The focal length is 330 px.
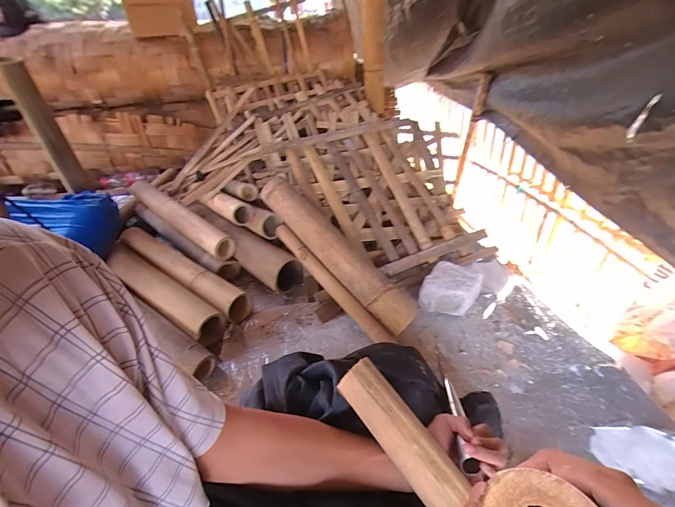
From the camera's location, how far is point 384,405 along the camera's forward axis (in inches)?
17.64

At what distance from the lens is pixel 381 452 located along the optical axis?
0.451 m

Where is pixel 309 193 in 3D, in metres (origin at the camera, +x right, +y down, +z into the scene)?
(-0.084, -0.180, 0.989)

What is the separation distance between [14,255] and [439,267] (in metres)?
0.809

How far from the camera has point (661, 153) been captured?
0.951 m

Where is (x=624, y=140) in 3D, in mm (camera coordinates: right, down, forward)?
(907, -357, 1040)

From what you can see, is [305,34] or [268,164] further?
[305,34]

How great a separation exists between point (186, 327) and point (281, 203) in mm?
379

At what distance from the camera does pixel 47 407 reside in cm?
21.4

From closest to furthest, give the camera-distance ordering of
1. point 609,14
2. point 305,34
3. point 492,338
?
1. point 492,338
2. point 609,14
3. point 305,34

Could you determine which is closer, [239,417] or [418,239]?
[239,417]

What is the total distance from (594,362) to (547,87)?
119.3 centimetres

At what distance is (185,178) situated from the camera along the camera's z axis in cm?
112.1

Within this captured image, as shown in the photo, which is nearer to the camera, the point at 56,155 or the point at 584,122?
the point at 56,155

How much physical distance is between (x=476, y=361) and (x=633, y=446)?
0.276 metres

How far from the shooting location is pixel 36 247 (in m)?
0.217

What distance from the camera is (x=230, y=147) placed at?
3.914ft

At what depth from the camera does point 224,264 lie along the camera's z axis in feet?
2.955

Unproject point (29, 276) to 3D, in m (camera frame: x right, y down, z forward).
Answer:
(-0.193, 0.014, 0.206)

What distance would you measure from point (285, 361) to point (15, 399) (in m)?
0.379

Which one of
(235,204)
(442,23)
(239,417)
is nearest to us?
(239,417)

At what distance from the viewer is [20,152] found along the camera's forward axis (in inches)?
49.73

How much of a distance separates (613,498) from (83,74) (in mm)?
1637
